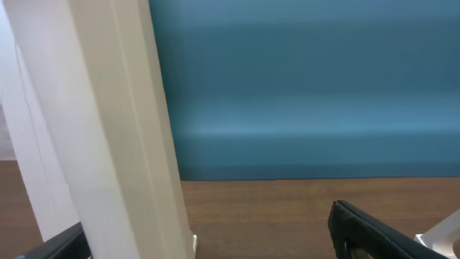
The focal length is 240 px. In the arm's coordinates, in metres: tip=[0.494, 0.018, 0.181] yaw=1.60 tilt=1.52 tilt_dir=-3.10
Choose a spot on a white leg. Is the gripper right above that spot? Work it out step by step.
White leg: pixel (438, 239)
Where the gripper would land: below the picture
Gap right in the picture ≈ 0.210 m
Gap up in the picture ≈ 0.087 m
Picture right, in the arm's axes = (cos(yaw), sin(yaw)) = (cos(1.60), sin(1.60)) = (-0.029, 1.000)
Picture up, in the arm's axes = (-sin(yaw), cos(yaw)) = (-1.000, -0.029)
Move = gap right × picture right + gap up × picture up = 0.210 × (-0.029, 1.000) + 0.087 × (-1.000, -0.029) = (-0.093, 0.207) m
Target = tip + move = (0.494, 0.018) + (-0.093, 0.207) = (0.401, 0.225) m
Length of the move = √((-0.093)² + 0.207²) = 0.227 m
Lined up (within 0.02 m)? 0.227 ≥ 0.02, so no
